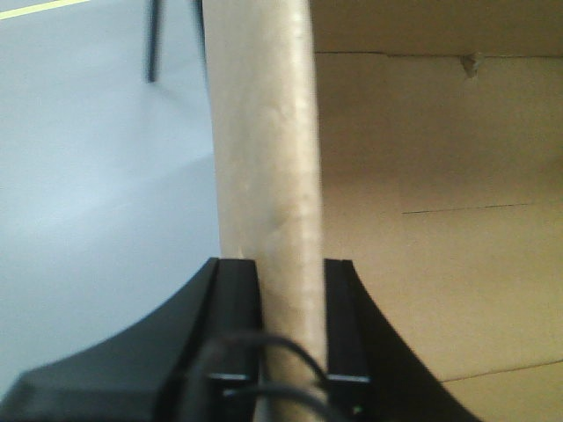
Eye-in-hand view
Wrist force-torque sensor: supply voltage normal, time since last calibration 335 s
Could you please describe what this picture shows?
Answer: A black gripper is positioned at the edge of an open, empty-looking brown cardboard box that stands on a pale grey-blue surface.
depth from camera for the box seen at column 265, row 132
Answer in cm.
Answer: The box seen at column 265, row 132 lies at roughly 10.1 cm from the camera.
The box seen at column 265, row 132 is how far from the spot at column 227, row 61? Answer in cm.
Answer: Taking depth into account, the spot at column 227, row 61 and the box seen at column 265, row 132 are 5.9 cm apart.
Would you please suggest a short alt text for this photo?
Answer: Gripper at a cardboard box's edge
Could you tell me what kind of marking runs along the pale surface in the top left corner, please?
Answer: A yellow stripe
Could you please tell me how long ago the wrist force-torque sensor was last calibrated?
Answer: The wrist force-torque sensor was last calibrated 335 s ago.
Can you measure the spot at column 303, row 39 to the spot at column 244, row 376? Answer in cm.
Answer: From the spot at column 303, row 39 to the spot at column 244, row 376 it is 6.8 cm.
